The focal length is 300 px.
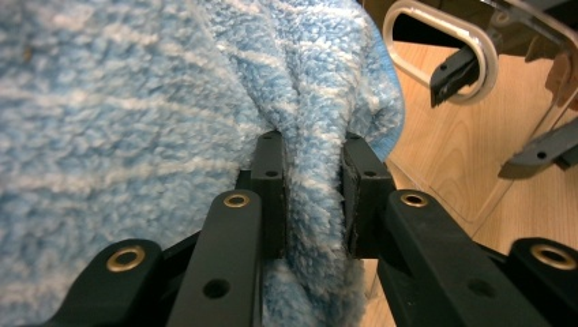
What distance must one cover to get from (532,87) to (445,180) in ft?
0.562

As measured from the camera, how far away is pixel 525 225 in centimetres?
21.0

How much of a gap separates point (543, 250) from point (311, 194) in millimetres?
56

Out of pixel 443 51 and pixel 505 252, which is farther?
pixel 443 51

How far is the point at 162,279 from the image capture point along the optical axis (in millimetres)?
63

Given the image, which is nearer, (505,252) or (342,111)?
(342,111)

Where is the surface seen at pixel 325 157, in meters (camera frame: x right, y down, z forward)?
(0.012, -0.002, 0.095)

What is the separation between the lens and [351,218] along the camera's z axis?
8.5cm

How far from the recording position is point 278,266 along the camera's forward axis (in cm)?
8.9

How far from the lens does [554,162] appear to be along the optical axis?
12.4 centimetres

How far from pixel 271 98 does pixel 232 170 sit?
2.8 cm

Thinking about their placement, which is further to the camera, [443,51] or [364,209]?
[443,51]

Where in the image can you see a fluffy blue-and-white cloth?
(135, 102)

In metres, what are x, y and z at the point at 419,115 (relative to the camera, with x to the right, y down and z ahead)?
(0.133, -0.050, 0.301)

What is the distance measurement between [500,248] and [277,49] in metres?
0.203

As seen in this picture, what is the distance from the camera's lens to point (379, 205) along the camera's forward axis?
8.1 cm

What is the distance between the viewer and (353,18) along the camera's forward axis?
98 mm

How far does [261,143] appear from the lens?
99 millimetres
